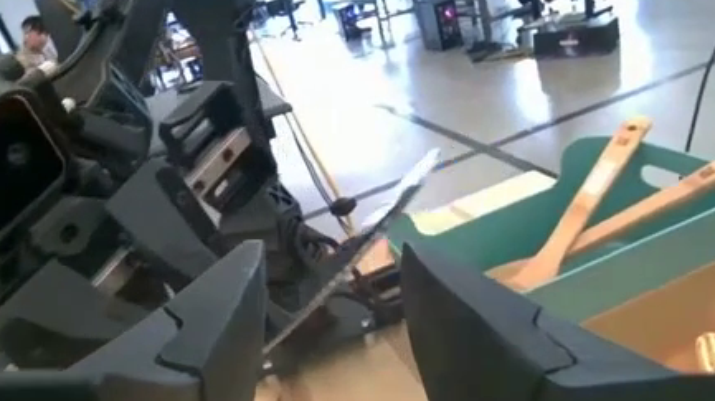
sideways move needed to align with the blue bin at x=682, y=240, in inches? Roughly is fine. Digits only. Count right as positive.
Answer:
11
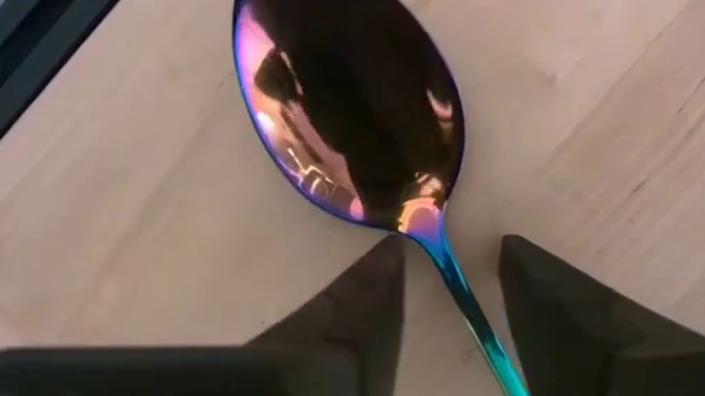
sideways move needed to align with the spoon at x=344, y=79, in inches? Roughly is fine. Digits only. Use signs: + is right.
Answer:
-1
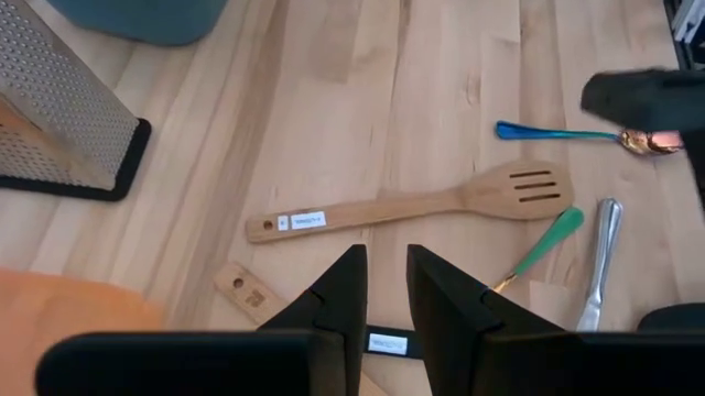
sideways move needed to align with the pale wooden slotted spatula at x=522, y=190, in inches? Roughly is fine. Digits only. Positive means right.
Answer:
6
